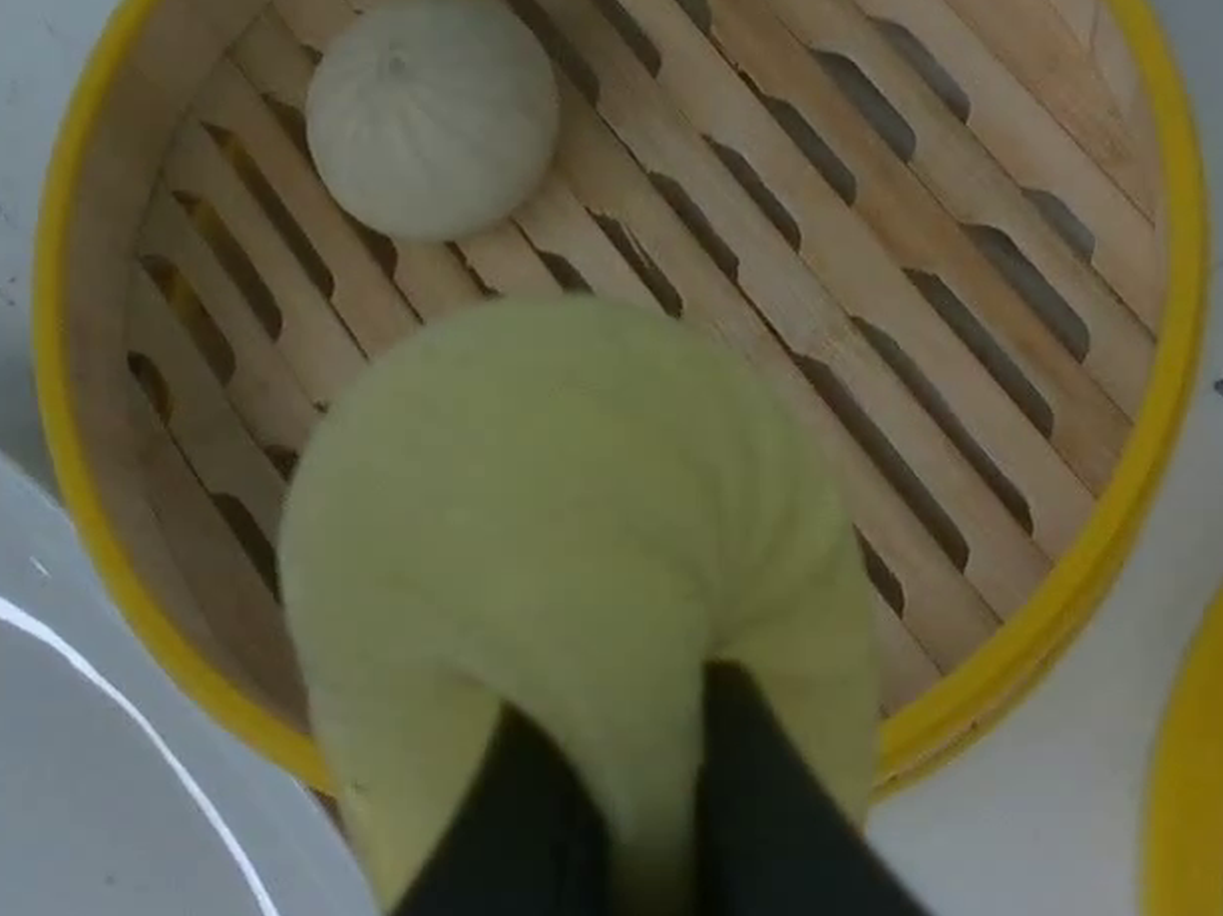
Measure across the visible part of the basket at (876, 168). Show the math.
Physical size ≈ 22.1 cm
Edges: (36, 257), (1201, 245)
Size in pixels = √((1201 - 36)² + (257 - 245)²) = 1165 px
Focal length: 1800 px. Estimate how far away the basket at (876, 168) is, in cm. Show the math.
Distance = focal length · physical size / size in pixels = 1800 · 22.1 / 1165 = 34.1 cm
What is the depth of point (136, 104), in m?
0.38
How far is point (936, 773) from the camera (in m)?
0.36
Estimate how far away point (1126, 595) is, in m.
0.36
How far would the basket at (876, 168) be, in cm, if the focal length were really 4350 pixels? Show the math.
Distance = focal length · physical size / size in pixels = 4350 · 22.1 / 1165 = 82.5 cm
